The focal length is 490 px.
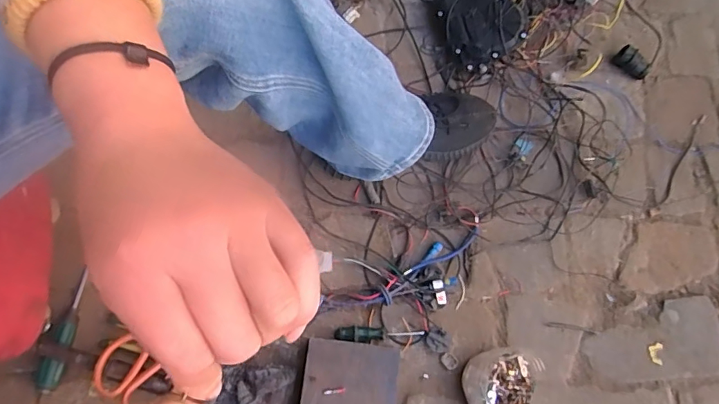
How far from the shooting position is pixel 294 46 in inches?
16.48

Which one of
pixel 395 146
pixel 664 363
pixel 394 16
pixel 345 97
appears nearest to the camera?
pixel 345 97

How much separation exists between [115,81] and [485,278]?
23.08 inches

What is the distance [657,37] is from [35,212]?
3.192 ft

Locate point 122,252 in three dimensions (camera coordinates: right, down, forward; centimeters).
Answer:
(-8.5, 1.8, 17.5)

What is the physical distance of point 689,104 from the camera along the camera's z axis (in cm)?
79.6

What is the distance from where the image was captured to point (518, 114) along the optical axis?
2.512 ft

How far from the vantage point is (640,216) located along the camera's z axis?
2.408 feet

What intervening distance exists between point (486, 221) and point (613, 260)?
0.649 feet

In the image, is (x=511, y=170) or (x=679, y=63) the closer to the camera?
(x=511, y=170)

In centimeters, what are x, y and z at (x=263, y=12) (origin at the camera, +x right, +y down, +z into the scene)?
(-7.1, -14.0, 36.2)

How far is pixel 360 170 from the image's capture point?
628 millimetres

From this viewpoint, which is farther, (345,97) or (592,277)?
(592,277)

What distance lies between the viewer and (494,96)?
2.550 ft

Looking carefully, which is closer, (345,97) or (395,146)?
(345,97)

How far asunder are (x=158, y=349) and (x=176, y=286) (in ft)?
0.08

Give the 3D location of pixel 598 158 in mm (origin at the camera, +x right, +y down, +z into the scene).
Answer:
(357, -65, 731)

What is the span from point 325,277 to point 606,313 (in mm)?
407

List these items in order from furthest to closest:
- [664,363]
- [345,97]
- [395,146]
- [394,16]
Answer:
[394,16]
[664,363]
[395,146]
[345,97]

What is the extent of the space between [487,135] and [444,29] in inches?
7.46

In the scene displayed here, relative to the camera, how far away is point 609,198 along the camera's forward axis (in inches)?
28.76

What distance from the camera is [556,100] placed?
29.72 inches

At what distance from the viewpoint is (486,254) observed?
2.323 feet
